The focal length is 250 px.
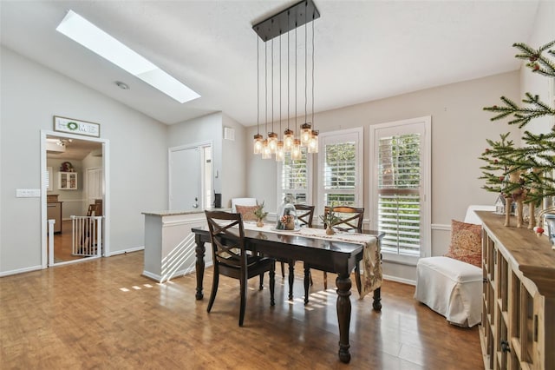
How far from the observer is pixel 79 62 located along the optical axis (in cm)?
382

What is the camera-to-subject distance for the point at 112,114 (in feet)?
15.9

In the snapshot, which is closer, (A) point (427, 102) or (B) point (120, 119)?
(A) point (427, 102)

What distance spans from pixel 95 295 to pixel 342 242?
292 cm

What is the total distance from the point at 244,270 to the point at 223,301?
780mm

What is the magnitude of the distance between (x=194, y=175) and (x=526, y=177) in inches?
195

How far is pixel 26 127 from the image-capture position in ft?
12.7

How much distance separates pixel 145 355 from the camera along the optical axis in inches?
75.3

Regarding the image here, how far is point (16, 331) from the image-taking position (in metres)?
2.22

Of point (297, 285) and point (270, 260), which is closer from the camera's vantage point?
point (270, 260)

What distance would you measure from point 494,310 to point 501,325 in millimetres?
194

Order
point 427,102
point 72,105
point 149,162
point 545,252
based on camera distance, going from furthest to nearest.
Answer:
point 149,162 → point 72,105 → point 427,102 → point 545,252

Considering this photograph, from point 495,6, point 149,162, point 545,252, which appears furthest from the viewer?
point 149,162

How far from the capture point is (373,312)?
2580 mm

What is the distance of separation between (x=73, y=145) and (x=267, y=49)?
6438 millimetres

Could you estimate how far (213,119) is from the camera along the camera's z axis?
4.73 m

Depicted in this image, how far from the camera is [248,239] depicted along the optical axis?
7.75ft

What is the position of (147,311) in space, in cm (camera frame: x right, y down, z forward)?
(-134, 131, 261)

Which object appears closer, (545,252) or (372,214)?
(545,252)

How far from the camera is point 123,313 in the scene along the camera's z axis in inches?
101

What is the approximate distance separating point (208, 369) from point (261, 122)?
3.91 metres

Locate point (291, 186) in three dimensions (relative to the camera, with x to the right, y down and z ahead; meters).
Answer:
(0.25, 0.02, 4.45)

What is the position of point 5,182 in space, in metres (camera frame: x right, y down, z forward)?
(-3.99, -0.03, 3.71)
